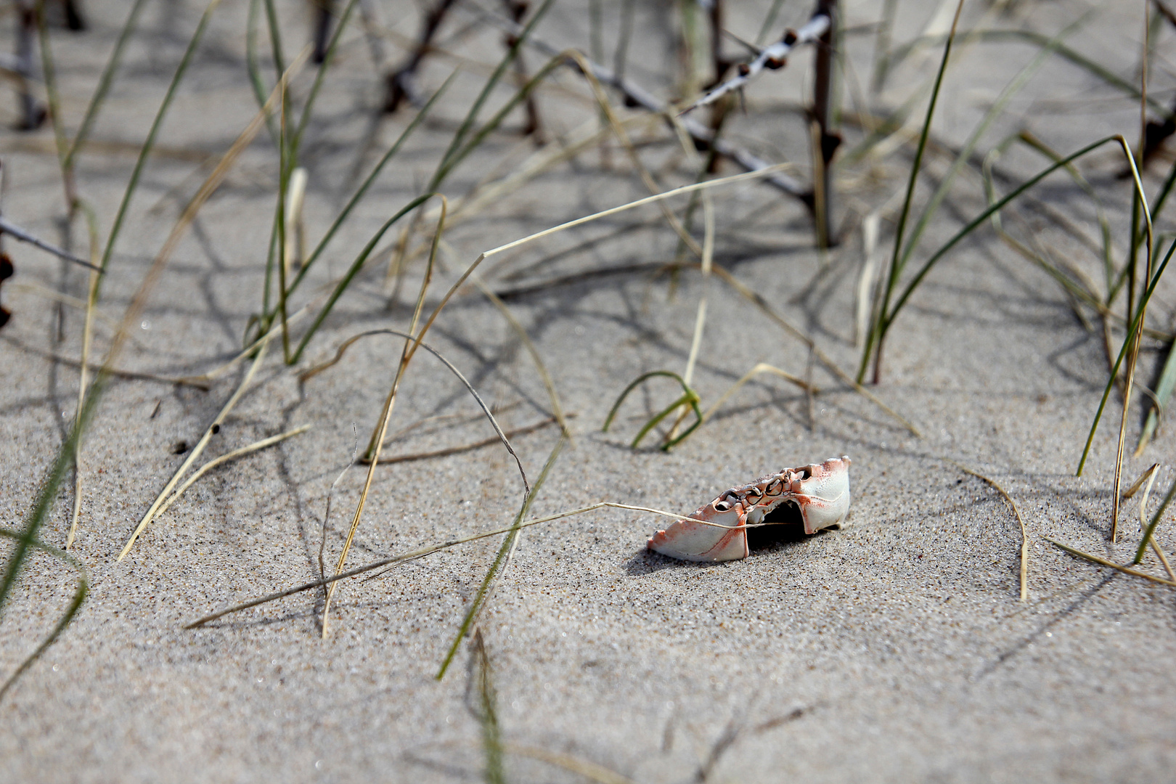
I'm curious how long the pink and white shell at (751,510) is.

5.7 cm

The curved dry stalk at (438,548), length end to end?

15.6 cm

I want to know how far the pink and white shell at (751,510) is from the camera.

29.0 cm

